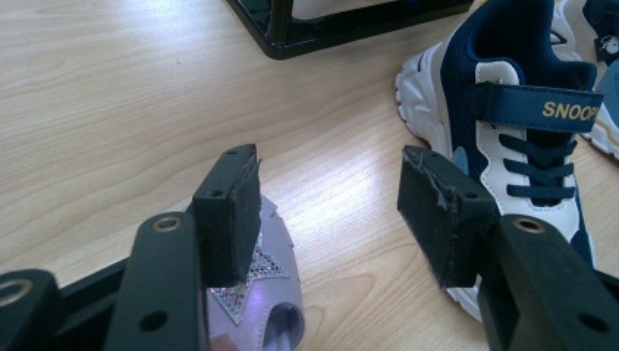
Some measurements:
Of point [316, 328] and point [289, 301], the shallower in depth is point [289, 301].
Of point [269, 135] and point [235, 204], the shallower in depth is point [235, 204].
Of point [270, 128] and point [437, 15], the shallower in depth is point [270, 128].
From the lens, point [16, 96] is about 20.8 centimeters away.
